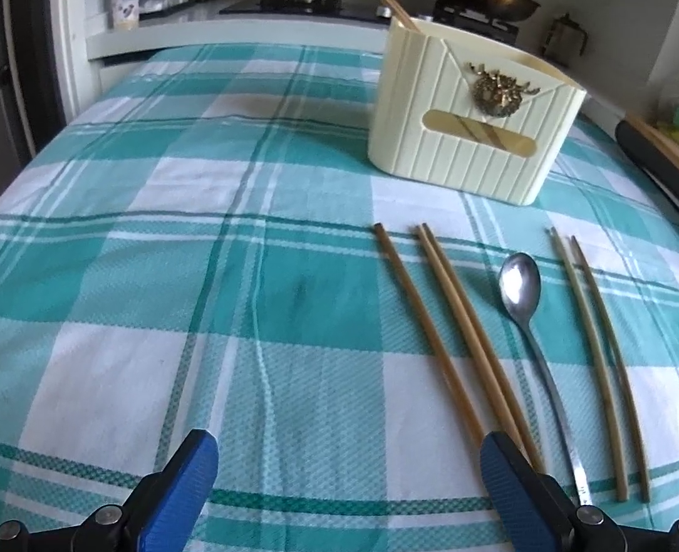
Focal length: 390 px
What's the depth of the cream holder in this frame? 27.2 cm
